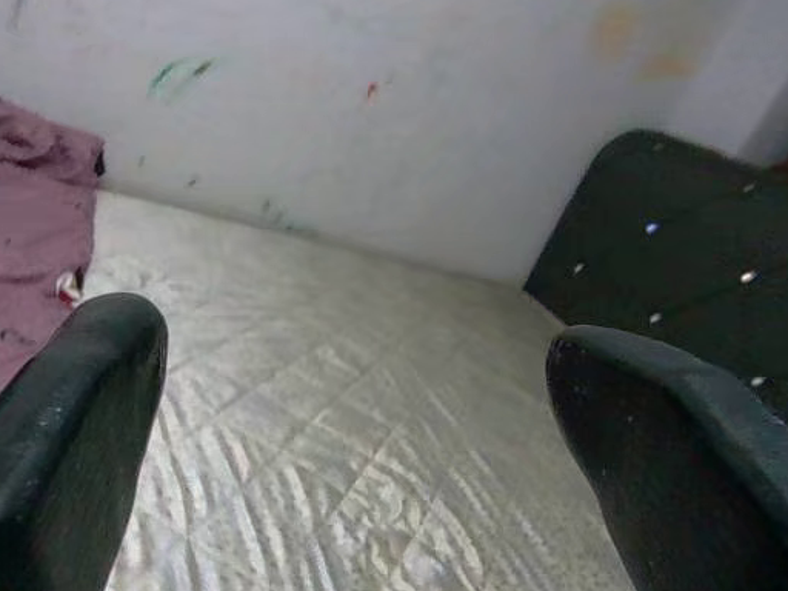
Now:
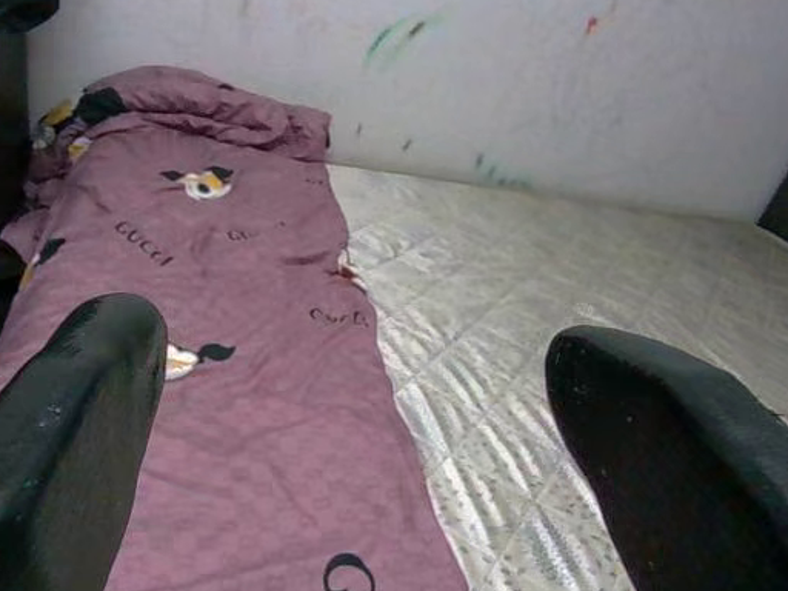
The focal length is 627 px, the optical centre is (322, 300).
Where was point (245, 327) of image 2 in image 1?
out of view
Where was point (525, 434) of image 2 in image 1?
[207, 470]
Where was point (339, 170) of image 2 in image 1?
[116, 198]
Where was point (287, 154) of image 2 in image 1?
[50, 174]
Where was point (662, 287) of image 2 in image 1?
[413, 337]
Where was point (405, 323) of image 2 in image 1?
hidden
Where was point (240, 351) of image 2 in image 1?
out of view
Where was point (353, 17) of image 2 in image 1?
[135, 47]
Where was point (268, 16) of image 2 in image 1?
[41, 32]
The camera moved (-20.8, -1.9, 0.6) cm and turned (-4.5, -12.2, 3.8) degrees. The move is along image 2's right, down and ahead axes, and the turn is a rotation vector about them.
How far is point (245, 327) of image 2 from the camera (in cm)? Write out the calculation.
Match in image 1: out of view, so can't triangulate
Depth by eye ≈ 77.5 cm
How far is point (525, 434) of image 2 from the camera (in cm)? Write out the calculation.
Match in image 1: (207, 470)
Lens distortion: small
Without the rotation = (207, 470) rotated by (4.5, 12.2, -3.8) degrees = (352, 419)
Disparity in x = 352 − 525 = -173 px
Pixels from centre = 352 − 322 = 30 px
Depth = (focal length × move right − pixels from centre × move ahead) ÷ disparity = (627 × (-20.8) − 30 × 0.6) ÷ (-173) = (-13041.6 − 18) ÷ (-173) = -13059.6 ÷ (-173) = 75.5 cm
